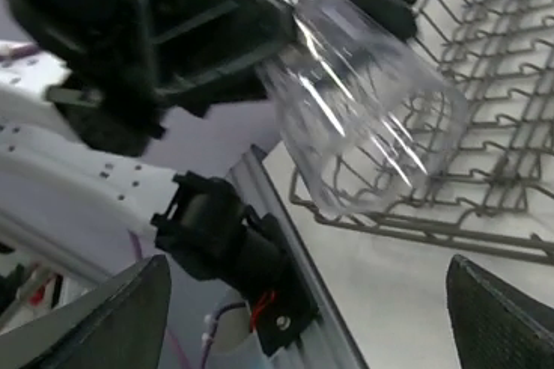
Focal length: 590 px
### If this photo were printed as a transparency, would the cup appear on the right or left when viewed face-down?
Left

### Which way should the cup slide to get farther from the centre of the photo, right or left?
Right

